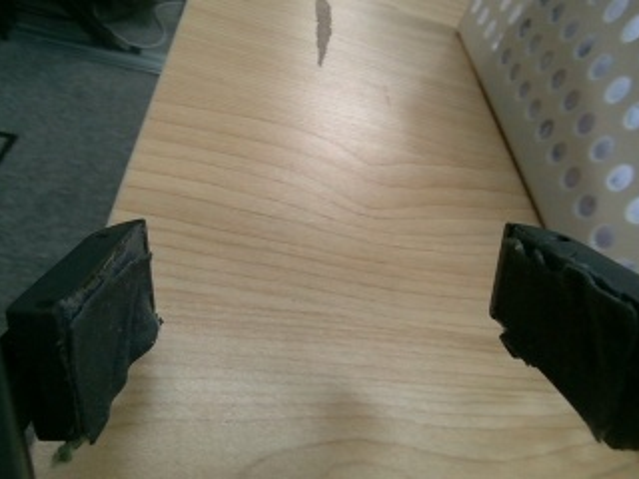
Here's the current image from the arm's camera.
pixel column 496, row 456 distance from the basket @ column 616, row 120:
12.4 cm.
the basket @ column 616, row 120 z distance from camera:
16.5 cm.
depth reading for pixel column 254, row 434:
10.6 cm.
distance from camera to pixel column 574, row 346:
8.0 cm.
farther from lens, pixel column 144, row 352 or pixel column 0, row 104:
Pixel column 0, row 104.
viewer distance to pixel column 174, row 260:
12.6 cm.
viewer distance to pixel column 496, row 456:
12.4 cm.
pixel column 0, row 104 → pixel column 144, row 352 length:
116.5 cm.
